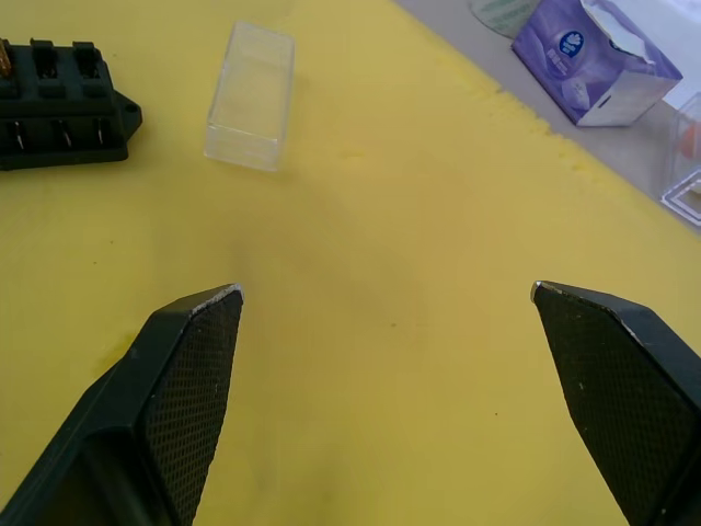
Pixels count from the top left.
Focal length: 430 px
**Which is farther from the spot the photo was taken from, point (307,174) or point (426,47)?
A: point (426,47) B: point (307,174)**
A

**If you measured straight from point (585,305) to point (553,94) with a ruler, what would you get?
A: 18.9 centimeters B: 85.8 centimeters C: 40.3 centimeters D: 8.9 centimeters**
C

**What's the camera's distance to point (585,305)?
A: 4.2 centimeters B: 8.0 centimeters**
B

**Could you estimate how far point (553,94) is from the camera?
A: 41.2 centimeters B: 21.9 centimeters C: 77.5 centimeters D: 145.9 centimeters**
A

**What's the length of the vector from point (298,184) to point (426,47)?
A: 11.1 centimeters B: 21.5 centimeters C: 41.5 centimeters**
B

**Distance of point (50,96) relative to point (307,174)?
A: 11.0 centimeters B: 18.1 centimeters**
A

